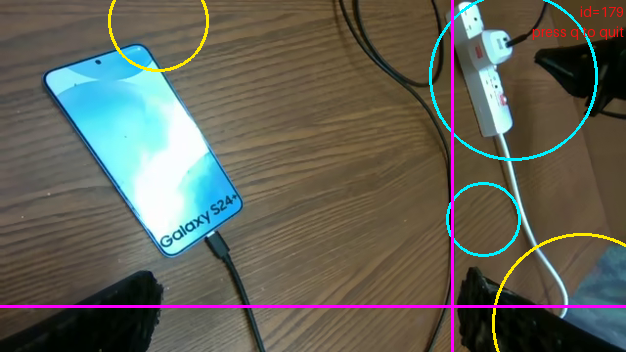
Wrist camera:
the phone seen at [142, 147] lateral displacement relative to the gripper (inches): left 5.2
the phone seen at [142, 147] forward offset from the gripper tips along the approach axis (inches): 6.2
